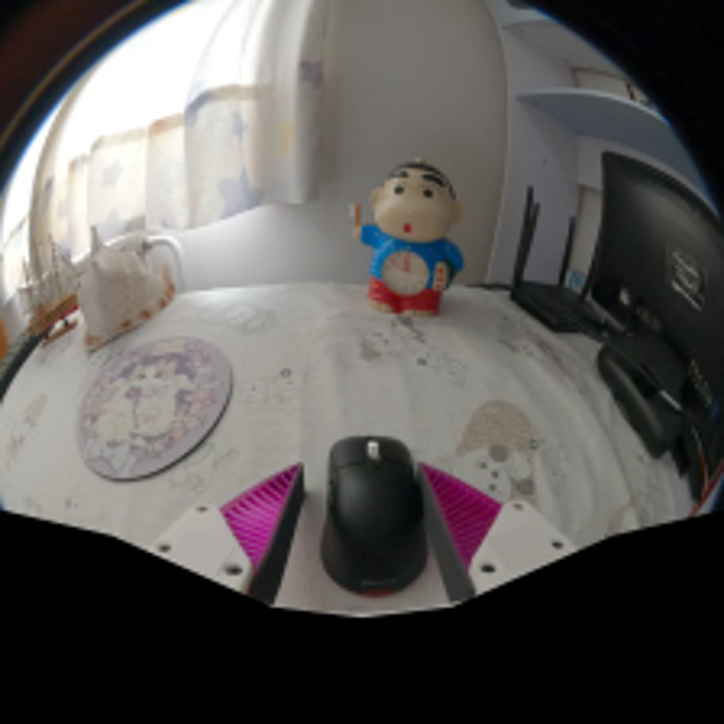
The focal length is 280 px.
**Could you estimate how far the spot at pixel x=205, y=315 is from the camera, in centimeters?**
About 38.4 cm.

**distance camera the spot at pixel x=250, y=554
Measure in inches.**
About 2.8 in.

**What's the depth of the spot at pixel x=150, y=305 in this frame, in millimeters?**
About 374 mm.

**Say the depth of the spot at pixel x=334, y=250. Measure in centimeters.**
About 67.5 cm.

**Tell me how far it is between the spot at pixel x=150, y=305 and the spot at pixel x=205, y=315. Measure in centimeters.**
About 12.3 cm.

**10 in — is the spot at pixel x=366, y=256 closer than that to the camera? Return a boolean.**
False

